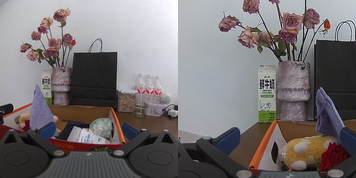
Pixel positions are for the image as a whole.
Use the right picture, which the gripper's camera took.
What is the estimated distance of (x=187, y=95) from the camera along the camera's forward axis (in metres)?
0.875

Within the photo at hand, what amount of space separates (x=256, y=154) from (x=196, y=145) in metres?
0.119

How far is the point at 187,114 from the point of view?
2.899 feet

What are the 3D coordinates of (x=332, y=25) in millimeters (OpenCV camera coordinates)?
(283, -289, 615)

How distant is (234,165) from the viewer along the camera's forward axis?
6.8 centimetres

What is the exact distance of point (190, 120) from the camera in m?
0.877

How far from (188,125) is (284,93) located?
0.680 metres

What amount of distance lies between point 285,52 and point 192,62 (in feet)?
1.925

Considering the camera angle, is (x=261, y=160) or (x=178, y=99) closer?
(x=261, y=160)

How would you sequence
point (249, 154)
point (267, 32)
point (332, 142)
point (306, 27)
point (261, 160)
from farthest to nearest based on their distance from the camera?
point (267, 32), point (306, 27), point (249, 154), point (332, 142), point (261, 160)

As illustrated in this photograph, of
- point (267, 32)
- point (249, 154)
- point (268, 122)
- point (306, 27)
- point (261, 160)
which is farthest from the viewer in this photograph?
point (268, 122)

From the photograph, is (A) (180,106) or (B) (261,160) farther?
(A) (180,106)

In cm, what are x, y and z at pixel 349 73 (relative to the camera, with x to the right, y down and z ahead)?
(29.7, -5.8, 51.2)

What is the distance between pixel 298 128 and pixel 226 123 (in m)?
0.522

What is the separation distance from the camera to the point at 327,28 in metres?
0.432

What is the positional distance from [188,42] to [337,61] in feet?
2.774

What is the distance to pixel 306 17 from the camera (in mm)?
479

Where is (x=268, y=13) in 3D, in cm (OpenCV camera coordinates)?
(0.0, -36.5, 70.1)

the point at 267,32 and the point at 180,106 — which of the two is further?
the point at 180,106

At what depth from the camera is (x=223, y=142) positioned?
11.5 centimetres

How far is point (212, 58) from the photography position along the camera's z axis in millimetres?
804

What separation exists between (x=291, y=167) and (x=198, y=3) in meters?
1.033

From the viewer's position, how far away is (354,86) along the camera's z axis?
504 millimetres
